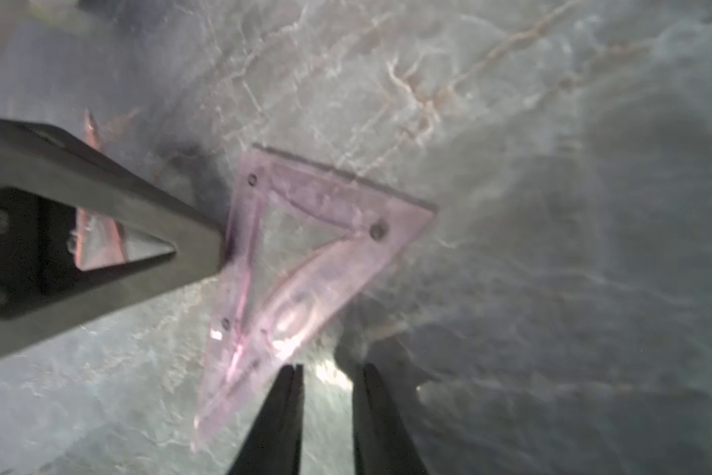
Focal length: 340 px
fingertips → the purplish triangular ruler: 4.6 cm
